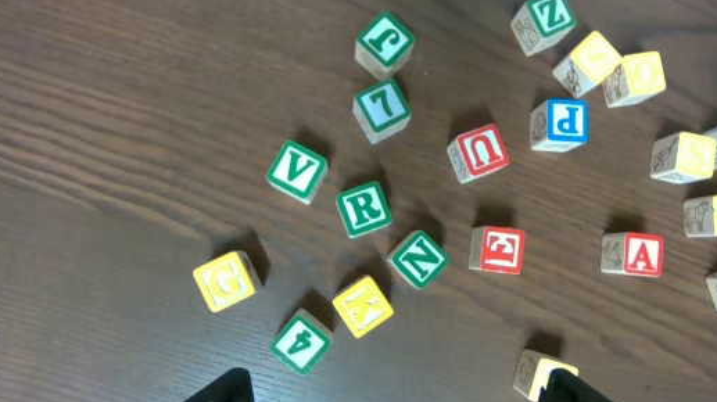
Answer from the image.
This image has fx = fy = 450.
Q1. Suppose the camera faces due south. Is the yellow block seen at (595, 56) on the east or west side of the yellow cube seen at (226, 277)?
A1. west

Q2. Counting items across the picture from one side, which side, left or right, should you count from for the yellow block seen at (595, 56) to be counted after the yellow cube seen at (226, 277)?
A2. left

